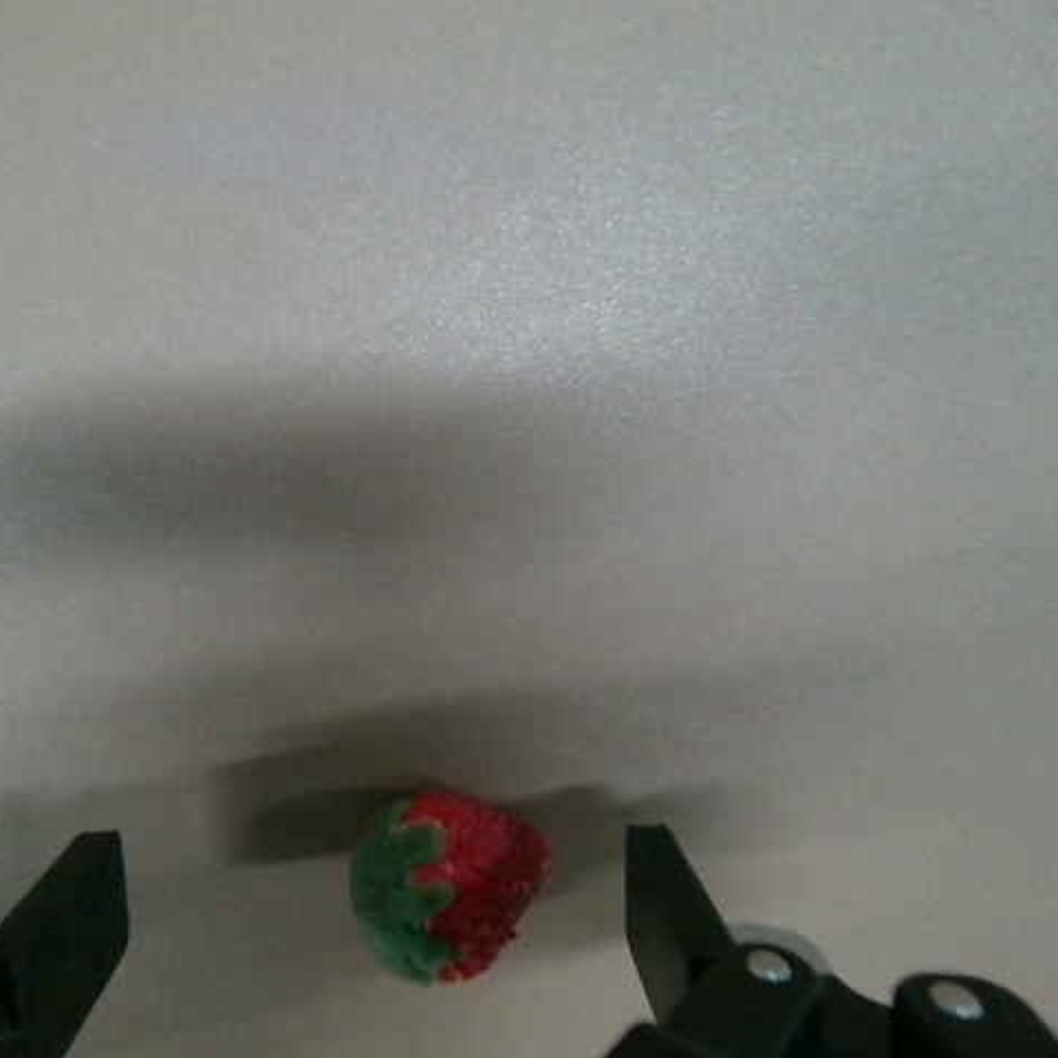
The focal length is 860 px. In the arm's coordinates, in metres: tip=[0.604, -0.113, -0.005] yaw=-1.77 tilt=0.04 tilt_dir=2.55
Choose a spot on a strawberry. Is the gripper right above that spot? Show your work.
Strawberry: at (444, 871)
Going straight down, the gripper lands at: (377, 842)
Error right in the picture ≈ 0.013 m
Error up in the picture ≈ 0.007 m, after correcting for the viewing angle (in raw pixels, the point is below the landing spot)
Picture right, in the arm's axes = (cos(yaw), sin(yaw)) = (cos(-1.77), sin(-1.77)) = (-0.198, -0.980)
Picture up, in the arm's axes = (-sin(yaw), cos(yaw)) = (0.980, -0.198)
Move = error right × picture right + error up × picture up = 0.013 × (-0.198, -0.980) + 0.007 × (0.980, -0.198) = (0.004, -0.014) m
New position = tip + move = (0.604, -0.113) + (0.004, -0.014) = (0.608, -0.127) m
Length of the move = √(0.004² + (-0.014)²) = 0.015 m
Lined up (within 0.02 m)? 0.015 < 0.02, so yes
